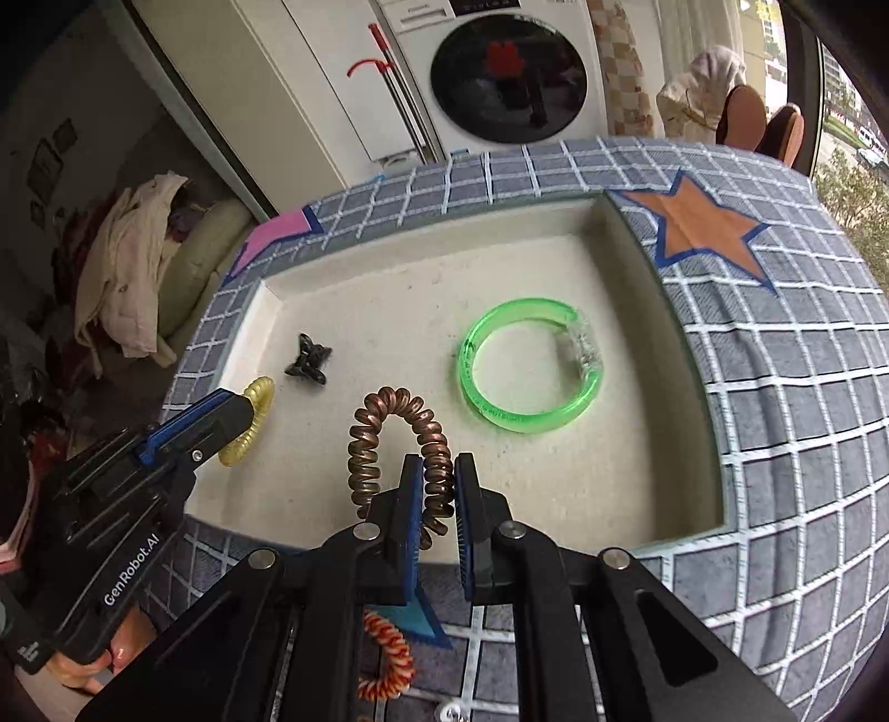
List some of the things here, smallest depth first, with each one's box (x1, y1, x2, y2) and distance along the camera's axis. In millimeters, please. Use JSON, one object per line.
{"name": "white shallow box", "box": [187, 197, 725, 552], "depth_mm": 133}
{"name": "green plastic bracelet", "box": [457, 298, 602, 433], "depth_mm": 178}
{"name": "black hair claw clip", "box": [284, 333, 332, 385], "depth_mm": 211}

